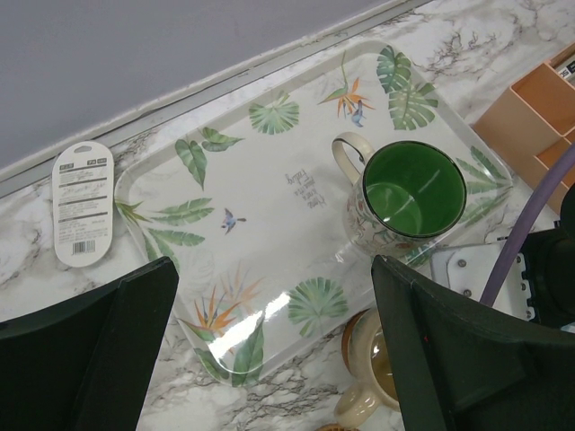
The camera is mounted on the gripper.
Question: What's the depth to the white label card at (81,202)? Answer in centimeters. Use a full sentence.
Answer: The white label card at (81,202) is at a depth of 43.4 cm.

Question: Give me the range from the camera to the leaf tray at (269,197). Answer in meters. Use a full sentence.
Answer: From where the picture was taken, the leaf tray at (269,197) is about 0.451 m away.

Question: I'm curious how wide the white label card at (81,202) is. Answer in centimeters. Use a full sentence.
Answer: The real-world width of the white label card at (81,202) is close to 7.5 cm.

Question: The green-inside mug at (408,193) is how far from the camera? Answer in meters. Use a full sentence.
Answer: The range from the camera to the green-inside mug at (408,193) is 0.439 m.

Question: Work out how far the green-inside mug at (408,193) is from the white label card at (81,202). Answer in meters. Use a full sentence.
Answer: The Euclidean distance from the green-inside mug at (408,193) to the white label card at (81,202) measures 0.407 m.

